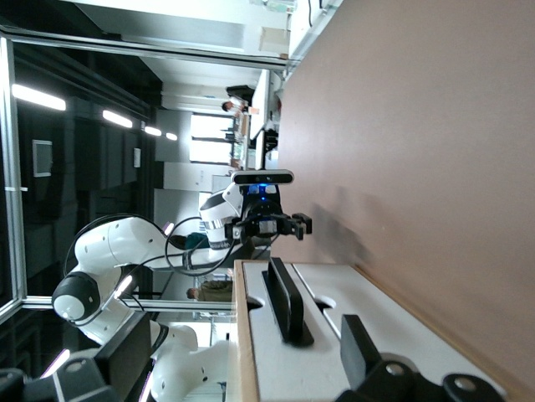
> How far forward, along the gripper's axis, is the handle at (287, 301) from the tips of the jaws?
13.2 cm.
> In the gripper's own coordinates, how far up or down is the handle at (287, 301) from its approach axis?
Down 4.8 cm.
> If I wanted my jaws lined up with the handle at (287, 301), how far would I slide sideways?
Right 2.8 cm.
